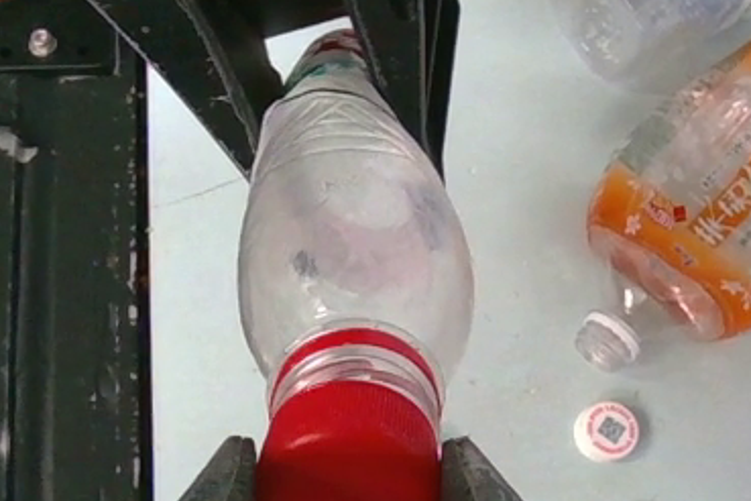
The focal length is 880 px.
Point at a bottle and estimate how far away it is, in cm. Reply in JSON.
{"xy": [353, 265], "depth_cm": 17.9}
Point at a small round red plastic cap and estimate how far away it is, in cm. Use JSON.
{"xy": [347, 479], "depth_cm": 13.2}
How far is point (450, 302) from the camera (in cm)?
19.2
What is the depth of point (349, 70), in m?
0.232
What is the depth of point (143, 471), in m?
0.415
